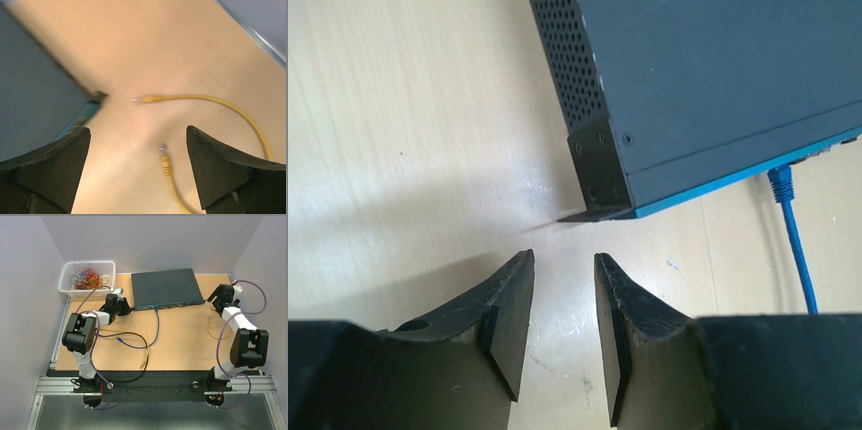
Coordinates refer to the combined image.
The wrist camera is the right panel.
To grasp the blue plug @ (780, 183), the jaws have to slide right.
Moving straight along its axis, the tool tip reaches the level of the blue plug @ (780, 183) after 77 millimetres.
